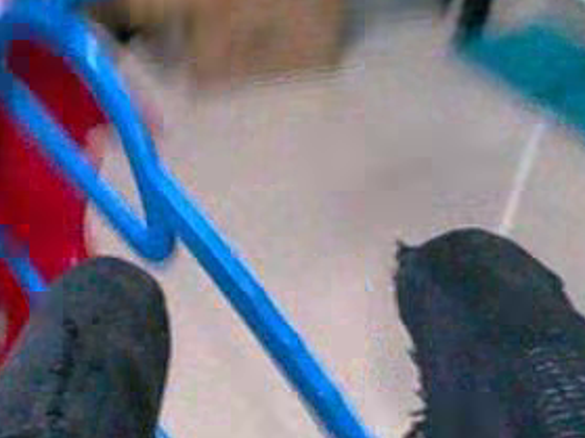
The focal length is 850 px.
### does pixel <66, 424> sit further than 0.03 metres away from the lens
yes

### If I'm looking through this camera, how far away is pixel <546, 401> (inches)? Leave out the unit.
2.7

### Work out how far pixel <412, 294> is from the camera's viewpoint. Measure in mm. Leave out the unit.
103

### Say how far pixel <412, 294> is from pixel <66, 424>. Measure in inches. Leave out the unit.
2.0

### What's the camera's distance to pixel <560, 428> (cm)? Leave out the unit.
6.5

